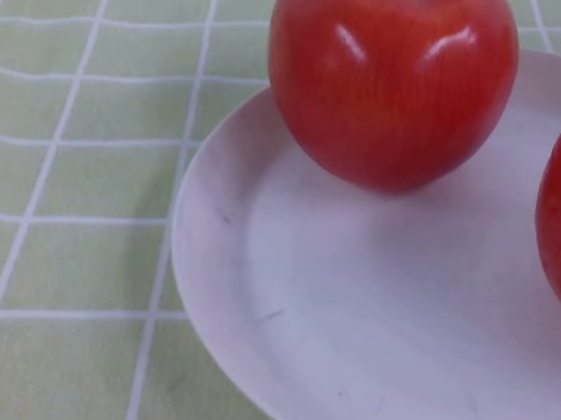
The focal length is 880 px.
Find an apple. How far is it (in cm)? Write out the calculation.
Location: (393, 60)
Edge pixels: (272, 20), (508, 99)
Apparent span = sqrt((508 - 272)^2 + (99 - 20)^2) = 249 px
True span: about 7.8 cm
Depth = focal length * true span / apparent span = 880 * 7.8 / 249 = 27.6 cm
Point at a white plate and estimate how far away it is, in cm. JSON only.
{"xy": [346, 350], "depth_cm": 25.6}
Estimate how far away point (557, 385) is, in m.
0.25
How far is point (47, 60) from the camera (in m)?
0.37
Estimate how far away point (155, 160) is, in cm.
32.2
